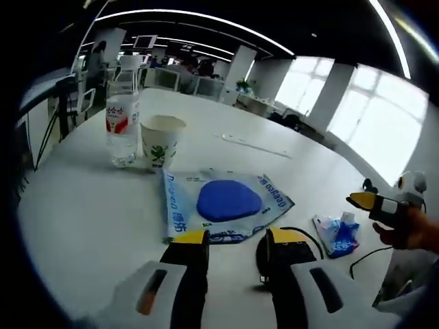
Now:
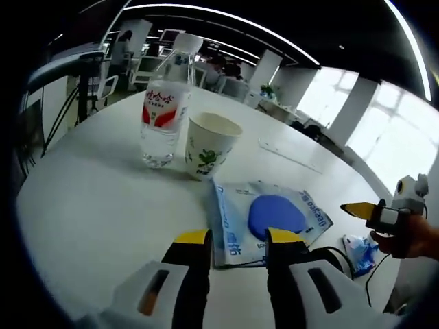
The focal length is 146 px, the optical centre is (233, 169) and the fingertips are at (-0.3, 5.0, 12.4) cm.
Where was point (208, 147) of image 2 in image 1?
[156, 144]
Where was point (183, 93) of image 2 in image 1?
[131, 103]
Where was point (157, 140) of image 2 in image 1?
[120, 144]
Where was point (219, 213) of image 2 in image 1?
[165, 197]
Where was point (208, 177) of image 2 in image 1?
[161, 169]
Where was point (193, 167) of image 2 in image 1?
[149, 162]
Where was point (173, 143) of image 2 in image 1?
[132, 144]
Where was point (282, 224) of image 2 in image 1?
[235, 206]
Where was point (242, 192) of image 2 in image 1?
[192, 180]
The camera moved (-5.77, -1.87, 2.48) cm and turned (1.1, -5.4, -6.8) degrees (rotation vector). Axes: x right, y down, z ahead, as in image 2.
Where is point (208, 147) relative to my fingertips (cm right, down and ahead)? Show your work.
Match in image 1: (156, 144)
Lens distortion: too large to triangulate
Estimated depth ≈ 16.8 cm
Right of the camera = (x - centre x) × depth / focal length = (208 - 233) × 16.8 / 146 = -2.9 cm
Down from the camera = (y - centre y) × depth / focal length = (147 - 169) × 16.8 / 146 = -2.5 cm
From the fingertips = (right, down, depth) - fingertips = (-2.9, -2.5, 16.8) - (-0.3, 5.0, 12.4) = (-2.6, -7.5, 4.4) cm
Is that point where the fingertips would close? no
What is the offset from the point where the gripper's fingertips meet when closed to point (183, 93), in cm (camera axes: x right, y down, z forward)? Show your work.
Match in image 1: (131, 103)
Lens distortion: too large to triangulate
Estimated depth ≈ 13.6 cm
Right of the camera ≈ -5.5 cm
Down from the camera ≈ -8.2 cm
From the fingertips = (right, down, depth) - fingertips = (-5.5, -8.2, 13.6) - (-0.3, 5.0, 12.4) = (-5.2, -13.2, 1.2) cm
Is that point where the fingertips would close? no
